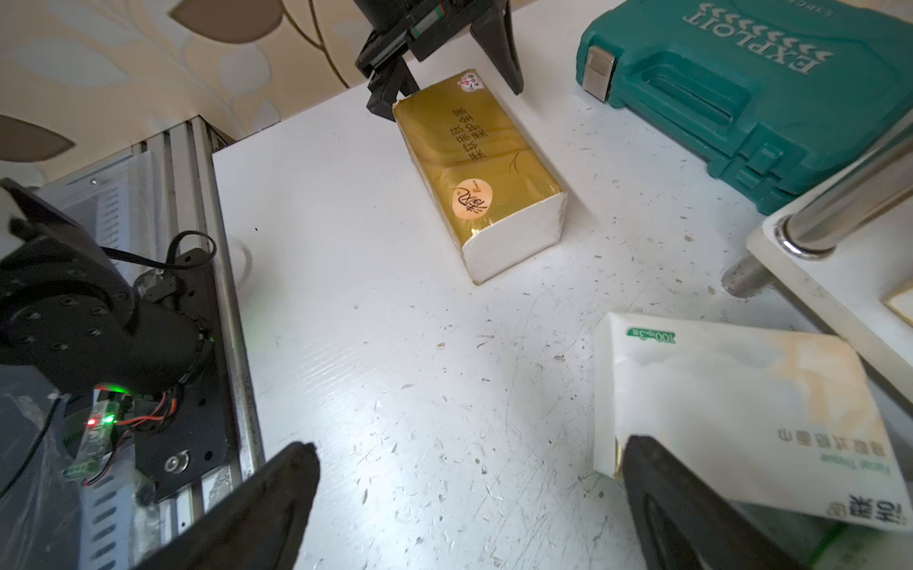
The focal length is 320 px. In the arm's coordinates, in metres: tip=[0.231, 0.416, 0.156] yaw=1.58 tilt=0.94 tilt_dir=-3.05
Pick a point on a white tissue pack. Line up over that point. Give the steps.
White tissue pack: at (731, 394)
Going straight down, the gripper lands at: (486, 459)
Error right in the picture ≈ 0.138 m
Error up in the picture ≈ 0.031 m
Picture right, in the arm's axes = (cos(yaw), sin(yaw)) = (cos(1.58), sin(1.58)) = (-0.009, 1.000)
Picture up, in the arm's axes = (-sin(yaw), cos(yaw)) = (-1.000, -0.009)
Move = error right × picture right + error up × picture up = 0.138 × (-0.009, 1.000) + 0.031 × (-1.000, -0.009) = (-0.032, 0.138) m
Target = tip + move = (0.231, 0.416) + (-0.032, 0.138) = (0.199, 0.554) m
Distance to move = √((-0.032)² + 0.138²) = 0.142 m
Lined up already (within 0.02 m)? 0.142 ≥ 0.02, so no
